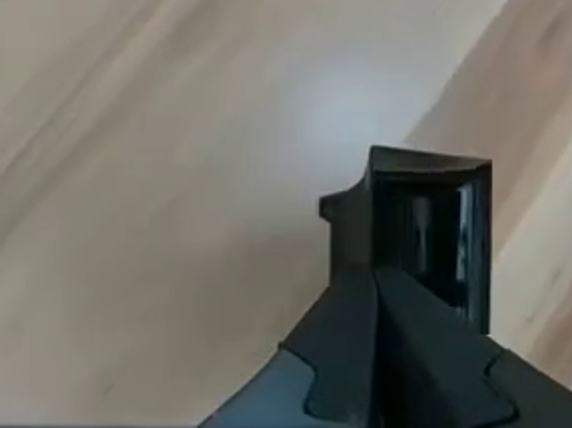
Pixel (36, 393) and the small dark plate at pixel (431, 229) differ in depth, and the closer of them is the small dark plate at pixel (431, 229).
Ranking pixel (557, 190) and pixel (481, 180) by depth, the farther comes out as pixel (557, 190).
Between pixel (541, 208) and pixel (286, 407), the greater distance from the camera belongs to pixel (541, 208).
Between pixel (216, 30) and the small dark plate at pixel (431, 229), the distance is 9 cm.
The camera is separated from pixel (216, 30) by 18 cm.
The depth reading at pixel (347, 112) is 19 cm.
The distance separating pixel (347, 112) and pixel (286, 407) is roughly 13 cm.
